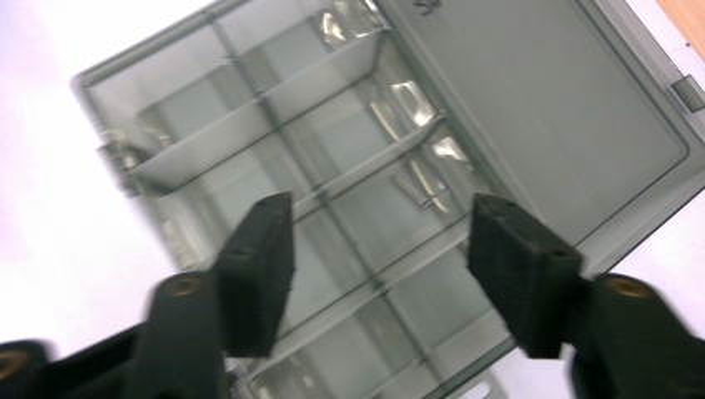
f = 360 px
<question>How much distance separates the camera from the surface at 494,148, in inches?</question>
<answer>~7.7 inches</answer>
<question>Depth reading at the surface at 645,187, in inches?</question>
<answer>~7.7 inches</answer>
<question>So how far away from us is the surface at 647,35 in this picture, in inches?</question>
<answer>~8.1 inches</answer>
<question>Where along the depth axis is the surface at 345,60, counting from the camera, in inches?</question>
<answer>~6.6 inches</answer>
<question>How far is the surface at 323,281 away from the surface at 107,215, in inches?</question>
<answer>~4.7 inches</answer>
